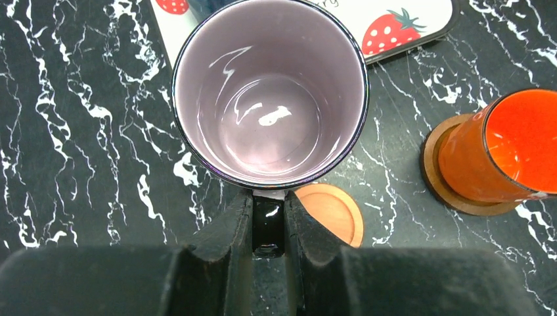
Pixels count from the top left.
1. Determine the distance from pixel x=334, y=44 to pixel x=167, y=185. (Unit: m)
I get 0.255 meters.
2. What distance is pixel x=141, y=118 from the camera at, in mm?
Pixel x=141, y=118 sits about 345 millimeters away.
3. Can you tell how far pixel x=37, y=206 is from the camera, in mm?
I'd say 328 millimeters.
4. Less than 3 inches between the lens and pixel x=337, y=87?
No.
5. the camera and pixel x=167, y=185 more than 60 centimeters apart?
No.
